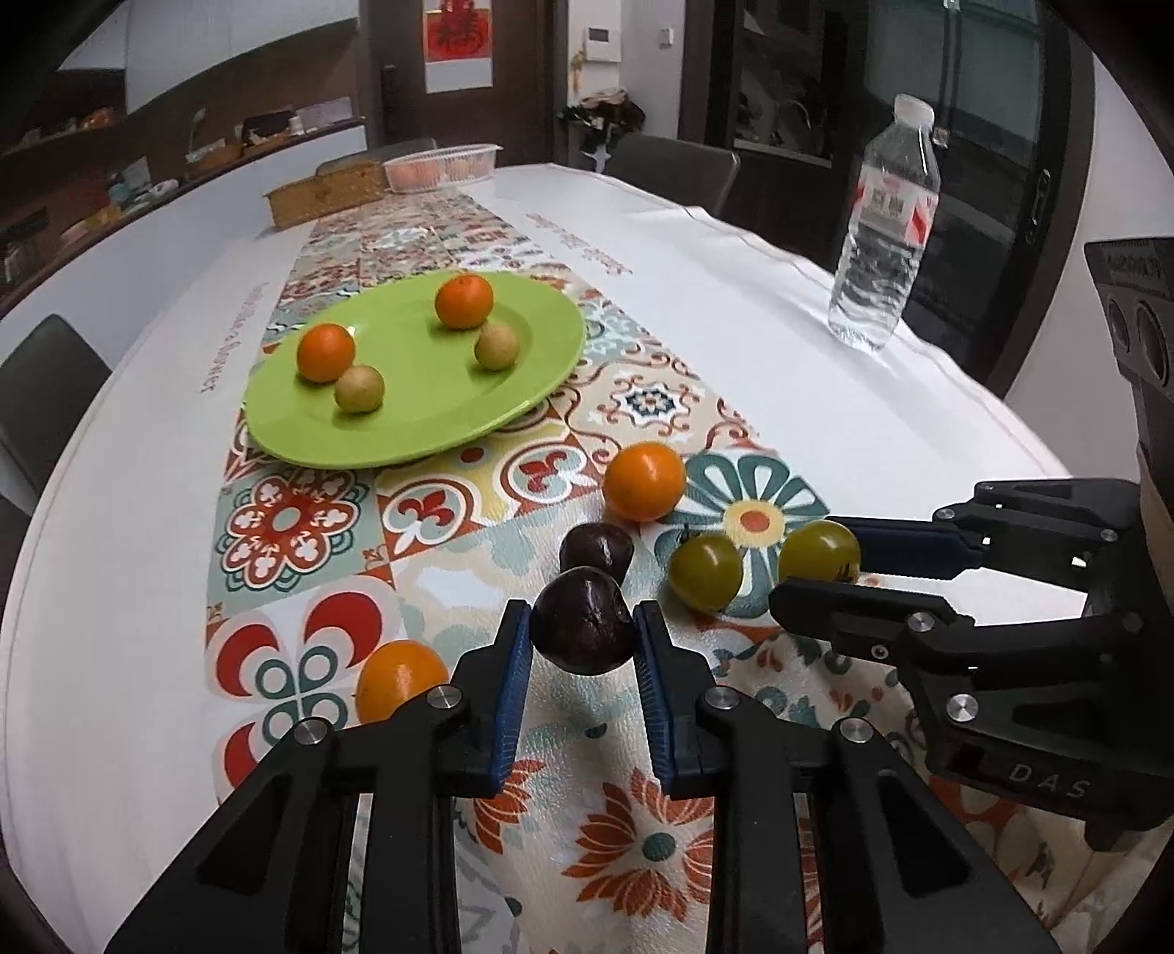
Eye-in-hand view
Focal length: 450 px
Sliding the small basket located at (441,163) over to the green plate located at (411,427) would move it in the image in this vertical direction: down.
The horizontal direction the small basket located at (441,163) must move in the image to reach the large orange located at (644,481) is right.
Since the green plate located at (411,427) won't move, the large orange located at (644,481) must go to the left in the image to meet it.
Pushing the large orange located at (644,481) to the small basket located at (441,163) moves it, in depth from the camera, farther
